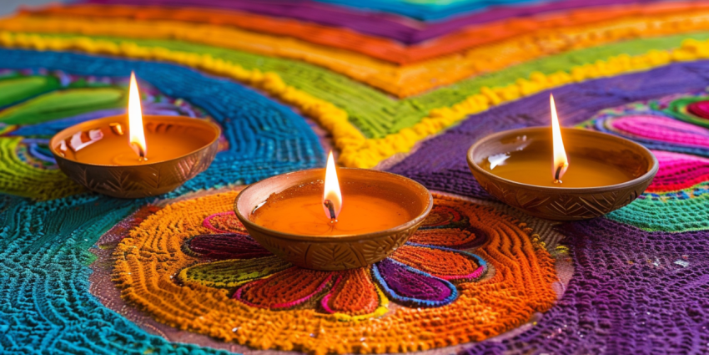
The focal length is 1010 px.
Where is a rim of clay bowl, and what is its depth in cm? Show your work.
Position in the image: (334, 237)
Endpoints: (237, 214), (432, 207)
Size in the image = √((432 − 237)² + (214 − 207)²) = 195 px
True size ≈ 7.7 cm
Distance from the camera = focal length × true size / size in the image = 1010 × 7.7 / 195 = 39.9 cm
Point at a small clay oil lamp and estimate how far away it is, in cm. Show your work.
Position in the image: (333, 215)
Endpoints: (238, 216), (428, 213)
Size in the image = √((428 − 238)² + (216 − 213)²) = 190 px
True size ≈ 8.1 cm
Distance from the camera = focal length × true size / size in the image = 1010 × 8.1 / 190 = 43.1 cm
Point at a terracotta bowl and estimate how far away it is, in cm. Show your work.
Position in the image: (336, 245)
Endpoints: (244, 225), (429, 211)
Size in the image = √((429 − 244)² + (225 − 211)²) = 186 px
True size ≈ 7.5 cm
Distance from the camera = focal length × true size / size in the image = 1010 × 7.5 / 186 = 40.7 cm
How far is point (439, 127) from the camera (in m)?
0.627
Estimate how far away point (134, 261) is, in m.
0.449
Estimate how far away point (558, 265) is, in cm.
44.0
